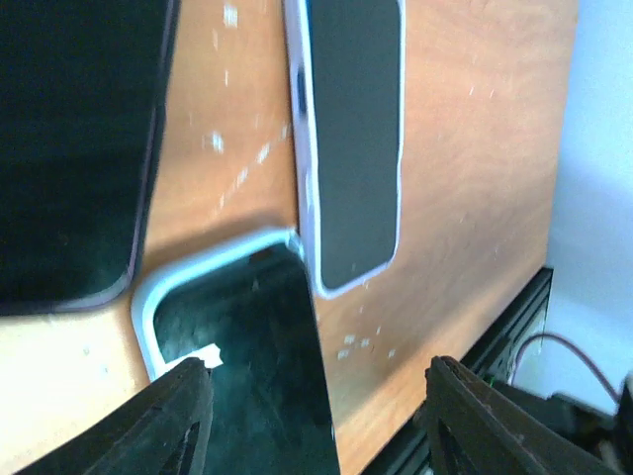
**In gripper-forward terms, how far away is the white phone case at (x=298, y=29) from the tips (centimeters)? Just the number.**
10.5

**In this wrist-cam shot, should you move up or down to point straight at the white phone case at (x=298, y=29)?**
up

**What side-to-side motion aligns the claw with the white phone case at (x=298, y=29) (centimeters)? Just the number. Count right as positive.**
-0.9

